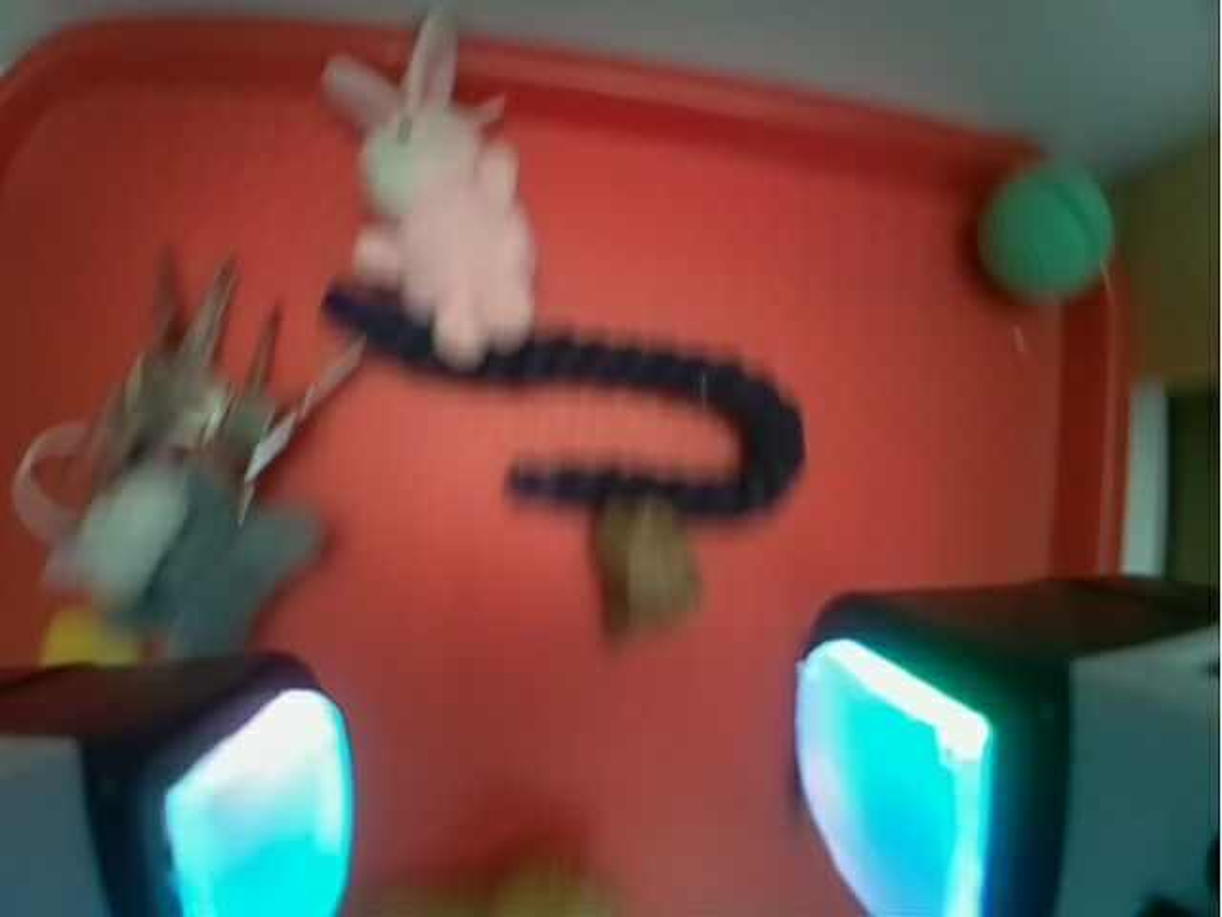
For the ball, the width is 4.2 cm.
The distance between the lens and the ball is 18.1 cm.
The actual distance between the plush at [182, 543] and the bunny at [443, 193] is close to 11.5 cm.
